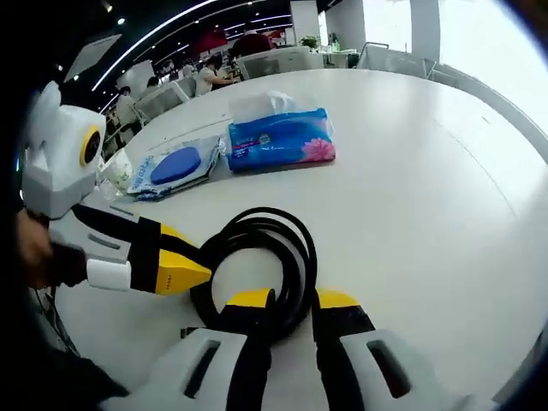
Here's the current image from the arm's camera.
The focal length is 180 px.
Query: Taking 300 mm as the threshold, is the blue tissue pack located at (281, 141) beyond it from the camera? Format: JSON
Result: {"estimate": false}
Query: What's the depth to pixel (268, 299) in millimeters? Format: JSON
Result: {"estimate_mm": 93}
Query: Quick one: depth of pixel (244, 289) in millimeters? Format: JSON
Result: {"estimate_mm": 141}
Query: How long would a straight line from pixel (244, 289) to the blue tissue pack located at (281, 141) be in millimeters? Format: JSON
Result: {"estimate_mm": 180}
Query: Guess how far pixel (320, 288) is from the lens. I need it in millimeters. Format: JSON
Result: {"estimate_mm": 136}
